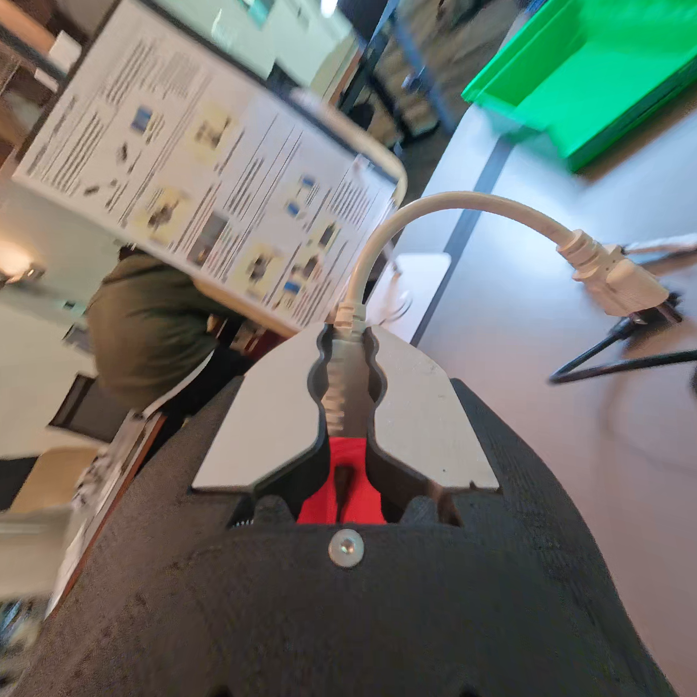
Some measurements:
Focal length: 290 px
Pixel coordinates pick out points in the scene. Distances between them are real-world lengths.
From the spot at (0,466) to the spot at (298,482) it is 196.6cm.
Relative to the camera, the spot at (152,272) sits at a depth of 99.2cm.
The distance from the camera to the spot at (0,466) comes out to 126.1cm.
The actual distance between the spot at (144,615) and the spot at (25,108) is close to 637.8cm.
